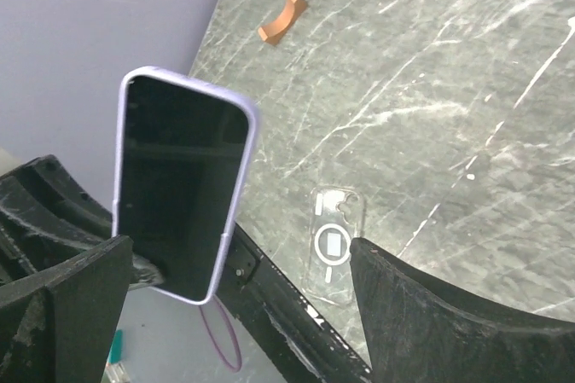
Tell me whether the phone case at (x=339, y=206) sits left of the fingers. (Y/N) N
After a 10 centimeters push forward along its pointing axis, is the end effector still shy of the phone case at (x=339, y=206)? (Y/N) Y
